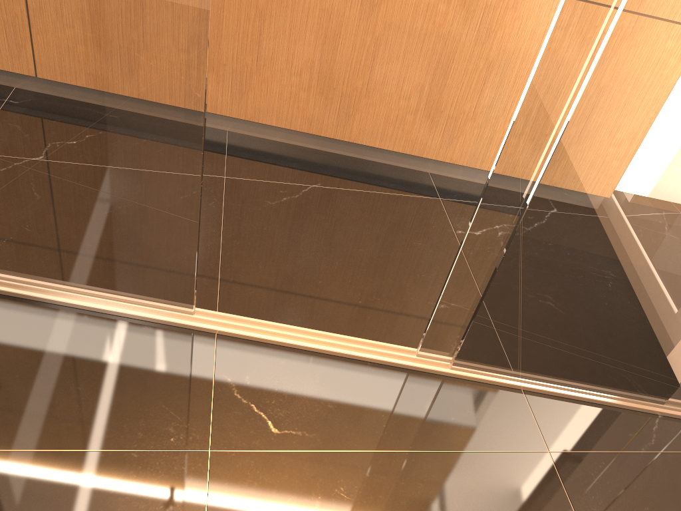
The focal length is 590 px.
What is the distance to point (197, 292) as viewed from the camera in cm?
200

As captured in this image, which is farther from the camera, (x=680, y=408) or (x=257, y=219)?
(x=257, y=219)

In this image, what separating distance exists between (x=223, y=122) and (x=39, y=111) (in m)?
1.42

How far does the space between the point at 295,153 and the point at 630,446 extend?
1.86 meters

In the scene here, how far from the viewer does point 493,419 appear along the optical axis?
1.83m

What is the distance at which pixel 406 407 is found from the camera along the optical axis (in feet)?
5.91

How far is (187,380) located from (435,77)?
5.53 ft

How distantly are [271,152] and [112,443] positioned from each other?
5.35 ft

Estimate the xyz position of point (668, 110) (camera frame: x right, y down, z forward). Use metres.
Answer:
(0.75, -0.33, 1.34)

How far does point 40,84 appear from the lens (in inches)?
56.5

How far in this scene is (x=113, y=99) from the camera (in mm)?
1448

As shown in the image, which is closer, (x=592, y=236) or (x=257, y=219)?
(x=592, y=236)

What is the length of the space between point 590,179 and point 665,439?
996 mm

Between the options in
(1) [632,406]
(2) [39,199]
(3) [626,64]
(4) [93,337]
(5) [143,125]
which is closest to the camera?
(3) [626,64]

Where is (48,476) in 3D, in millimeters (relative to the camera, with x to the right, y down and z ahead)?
(-708, 535, 1431)

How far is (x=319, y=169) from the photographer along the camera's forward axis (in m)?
2.78

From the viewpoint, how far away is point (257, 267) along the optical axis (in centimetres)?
216

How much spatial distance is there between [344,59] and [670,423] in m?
1.88

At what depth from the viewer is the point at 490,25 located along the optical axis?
96.3 inches

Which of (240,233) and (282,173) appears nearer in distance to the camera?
(240,233)

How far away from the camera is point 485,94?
8.63ft

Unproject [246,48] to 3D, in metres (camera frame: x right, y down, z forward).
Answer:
(-0.41, -0.90, 2.58)

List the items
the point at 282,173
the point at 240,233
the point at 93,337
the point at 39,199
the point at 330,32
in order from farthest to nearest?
the point at 282,173
the point at 330,32
the point at 240,233
the point at 93,337
the point at 39,199
